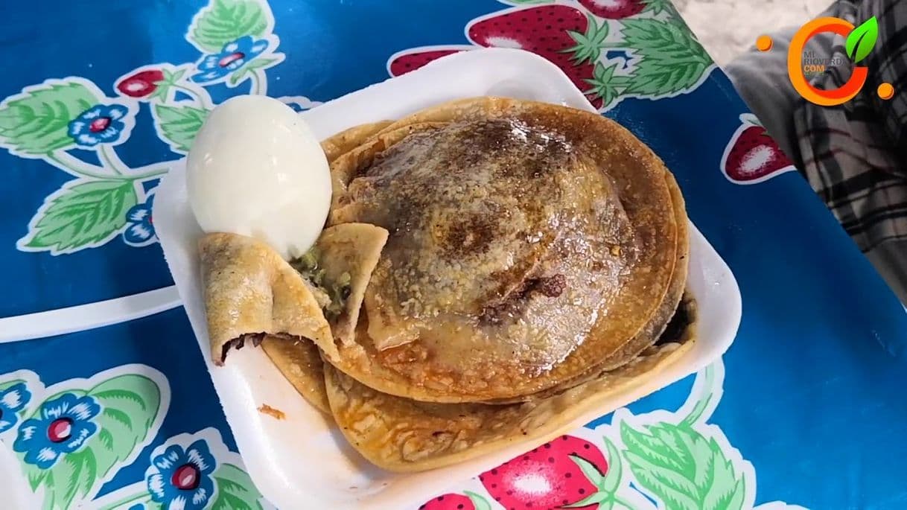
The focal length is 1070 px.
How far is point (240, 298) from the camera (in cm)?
32.1
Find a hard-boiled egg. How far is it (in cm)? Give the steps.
Location: (258, 175)
Edges: (215, 108), (309, 246)
Apparent size = √((309 - 215)² + (246 - 108)²) = 167 px
Physical size ≈ 5.2 cm
Distance from the camera = focal length × physical size / apparent size = 1070 × 5.2 / 167 = 33.3 cm
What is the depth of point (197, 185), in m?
0.33
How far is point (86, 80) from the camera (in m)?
0.45
